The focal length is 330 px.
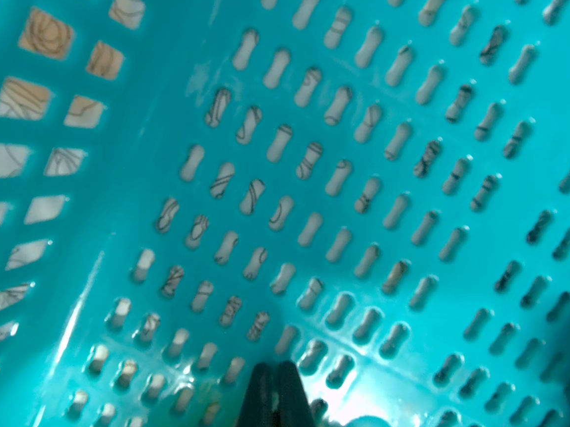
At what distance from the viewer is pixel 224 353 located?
9.9 centimetres

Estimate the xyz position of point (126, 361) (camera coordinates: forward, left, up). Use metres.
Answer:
(0.098, 0.046, -0.040)

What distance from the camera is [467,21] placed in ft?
0.269

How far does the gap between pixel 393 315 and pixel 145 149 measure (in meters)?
0.080

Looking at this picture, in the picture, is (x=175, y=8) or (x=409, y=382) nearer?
(x=175, y=8)

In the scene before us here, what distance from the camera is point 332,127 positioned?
8.6 centimetres

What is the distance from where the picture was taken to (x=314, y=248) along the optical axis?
0.093m

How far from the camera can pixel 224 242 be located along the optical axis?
9.1cm

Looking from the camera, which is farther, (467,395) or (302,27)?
(467,395)

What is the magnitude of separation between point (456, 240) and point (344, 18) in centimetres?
6.3

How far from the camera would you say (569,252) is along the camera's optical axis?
9.7cm

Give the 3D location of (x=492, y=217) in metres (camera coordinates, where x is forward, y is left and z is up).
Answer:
(0.093, -0.056, -0.001)

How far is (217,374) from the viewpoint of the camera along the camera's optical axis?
100mm

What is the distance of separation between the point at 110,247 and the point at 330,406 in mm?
77

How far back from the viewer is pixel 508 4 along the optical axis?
0.081 meters

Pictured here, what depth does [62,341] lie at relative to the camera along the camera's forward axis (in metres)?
0.095

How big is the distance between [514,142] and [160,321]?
10.6 centimetres

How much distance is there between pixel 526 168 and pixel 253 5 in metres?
0.081

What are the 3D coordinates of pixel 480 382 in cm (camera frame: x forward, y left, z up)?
(10.6, -5.8, -4.6)

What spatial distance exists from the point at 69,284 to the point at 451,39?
0.381 feet
